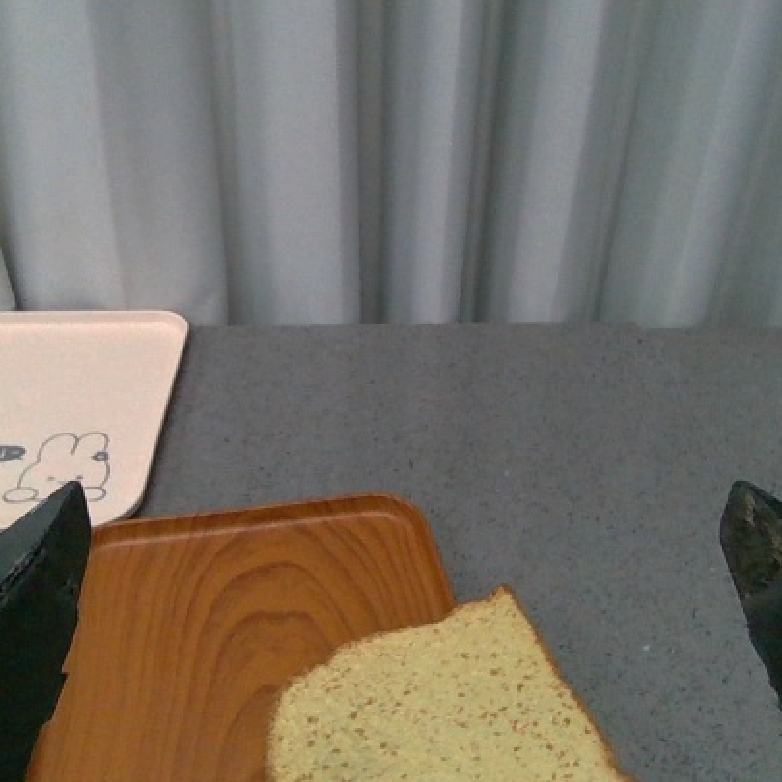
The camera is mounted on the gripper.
My hand camera: how far up or down to the wood-grain tray at pixel (207, 609) from my aim? 28.5 centimeters down
If I wanted my jaws lined up with the wood-grain tray at pixel (207, 609), how far would I slide sideways? 7.6 centimeters left
In the approach direction, what's the distance between the fingertips and the wood-grain tray at pixel (207, 609)? 22.0 centimeters
